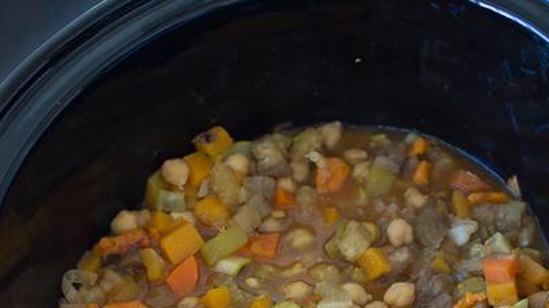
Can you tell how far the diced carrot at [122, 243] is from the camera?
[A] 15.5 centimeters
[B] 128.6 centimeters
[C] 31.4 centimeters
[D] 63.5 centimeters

[D] 63.5 centimeters

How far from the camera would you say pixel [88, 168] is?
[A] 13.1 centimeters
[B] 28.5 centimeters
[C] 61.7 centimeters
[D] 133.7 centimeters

[C] 61.7 centimeters

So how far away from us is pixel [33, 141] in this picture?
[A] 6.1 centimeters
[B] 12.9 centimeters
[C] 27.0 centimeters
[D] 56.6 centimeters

[D] 56.6 centimeters

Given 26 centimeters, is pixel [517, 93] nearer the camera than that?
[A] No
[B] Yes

[A] No

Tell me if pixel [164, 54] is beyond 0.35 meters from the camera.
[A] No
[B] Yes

[B] Yes

